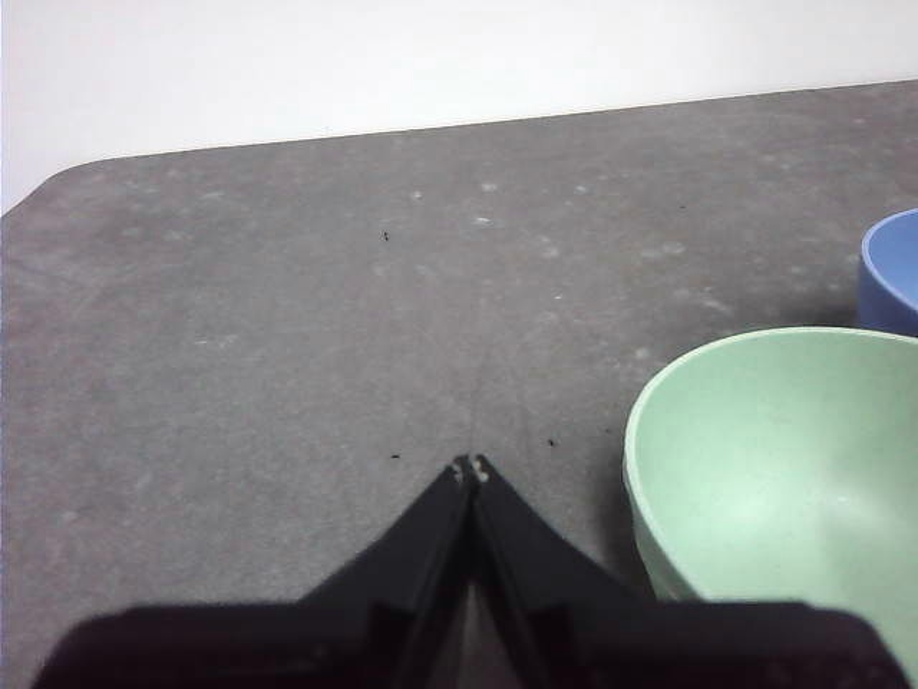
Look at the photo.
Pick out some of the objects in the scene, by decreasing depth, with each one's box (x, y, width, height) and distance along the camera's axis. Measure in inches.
- blue bowl: [858, 208, 60, 128]; 12.6 in
- light green bowl: [624, 327, 294, 355]; 10.0 in

